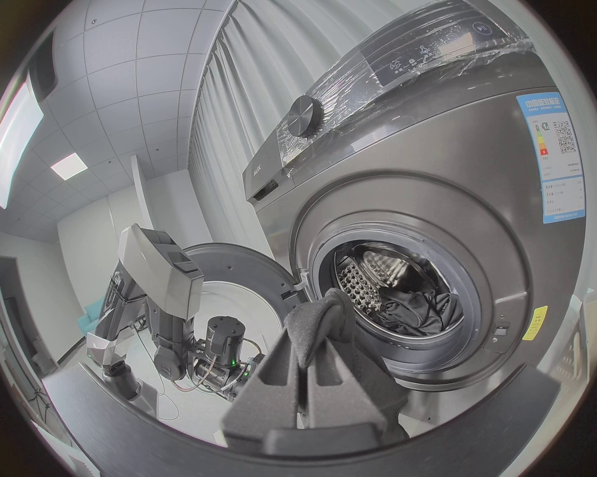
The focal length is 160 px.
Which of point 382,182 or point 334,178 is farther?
point 334,178

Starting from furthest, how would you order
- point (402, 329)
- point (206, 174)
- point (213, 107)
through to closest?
1. point (206, 174)
2. point (213, 107)
3. point (402, 329)

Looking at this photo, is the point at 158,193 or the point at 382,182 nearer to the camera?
the point at 382,182

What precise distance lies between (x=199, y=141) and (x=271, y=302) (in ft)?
10.324

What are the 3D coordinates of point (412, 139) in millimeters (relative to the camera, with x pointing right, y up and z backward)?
(110, 96, -123)

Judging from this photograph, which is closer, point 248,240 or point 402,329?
point 402,329

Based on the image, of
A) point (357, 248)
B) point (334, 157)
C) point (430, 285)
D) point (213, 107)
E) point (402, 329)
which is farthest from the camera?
point (213, 107)

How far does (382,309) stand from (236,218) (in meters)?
1.912

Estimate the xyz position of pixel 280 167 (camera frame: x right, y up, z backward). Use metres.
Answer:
(-0.033, 0.126, -0.273)

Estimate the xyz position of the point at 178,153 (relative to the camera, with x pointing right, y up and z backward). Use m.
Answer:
(-2.796, 1.952, -2.946)

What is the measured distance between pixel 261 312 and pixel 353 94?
43.6 cm

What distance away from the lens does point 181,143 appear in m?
2.670

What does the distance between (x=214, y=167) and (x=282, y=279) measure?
2290 millimetres

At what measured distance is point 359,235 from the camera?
0.735ft

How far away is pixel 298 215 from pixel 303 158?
10.9cm

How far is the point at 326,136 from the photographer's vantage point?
0.185 meters

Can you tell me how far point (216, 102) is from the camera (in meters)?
1.370

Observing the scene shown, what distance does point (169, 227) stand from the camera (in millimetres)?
3301

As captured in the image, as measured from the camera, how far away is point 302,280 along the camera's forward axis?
1.317 feet

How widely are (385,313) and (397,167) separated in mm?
425

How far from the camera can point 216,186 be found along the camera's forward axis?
2.205m

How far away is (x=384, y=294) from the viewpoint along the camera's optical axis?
0.477 metres

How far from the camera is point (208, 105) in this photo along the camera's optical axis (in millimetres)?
1564
